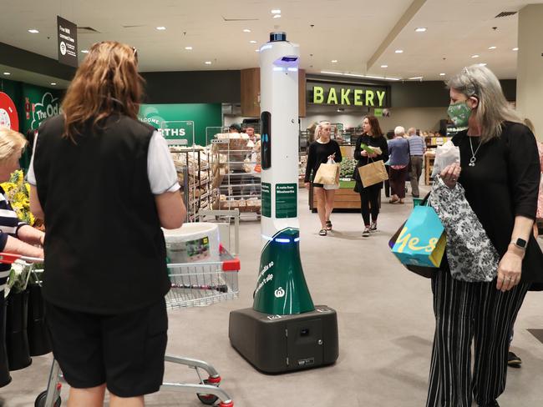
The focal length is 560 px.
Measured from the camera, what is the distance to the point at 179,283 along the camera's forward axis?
2.19 metres

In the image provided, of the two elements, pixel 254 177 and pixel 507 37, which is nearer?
pixel 254 177

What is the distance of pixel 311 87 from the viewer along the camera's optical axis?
19.1 meters

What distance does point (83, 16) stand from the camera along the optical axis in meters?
10.1

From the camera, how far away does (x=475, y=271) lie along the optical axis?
2.13m

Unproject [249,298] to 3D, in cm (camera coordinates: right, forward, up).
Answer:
(-18, 455, -78)

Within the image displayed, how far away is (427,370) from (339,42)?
36.0 ft

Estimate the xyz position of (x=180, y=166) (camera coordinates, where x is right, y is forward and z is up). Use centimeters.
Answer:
(-96, 593, 39)

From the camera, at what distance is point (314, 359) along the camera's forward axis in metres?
3.09

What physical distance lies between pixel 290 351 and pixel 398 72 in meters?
16.3

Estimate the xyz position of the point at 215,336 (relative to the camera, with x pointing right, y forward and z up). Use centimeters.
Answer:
(-36, 365, -87)

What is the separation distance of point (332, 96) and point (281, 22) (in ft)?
30.0

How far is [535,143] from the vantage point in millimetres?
2131

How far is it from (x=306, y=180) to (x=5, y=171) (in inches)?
218

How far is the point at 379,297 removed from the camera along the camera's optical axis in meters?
4.57

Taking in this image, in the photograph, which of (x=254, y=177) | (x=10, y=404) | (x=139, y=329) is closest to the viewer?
(x=139, y=329)

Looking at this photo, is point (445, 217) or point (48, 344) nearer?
point (445, 217)

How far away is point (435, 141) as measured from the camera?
18.8 metres

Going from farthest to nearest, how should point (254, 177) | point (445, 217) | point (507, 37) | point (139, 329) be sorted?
point (507, 37) → point (254, 177) → point (445, 217) → point (139, 329)

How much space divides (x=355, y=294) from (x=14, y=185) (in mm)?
2730

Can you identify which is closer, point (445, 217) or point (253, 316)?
point (445, 217)

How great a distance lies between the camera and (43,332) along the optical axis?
3000mm

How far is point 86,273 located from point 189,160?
229 inches
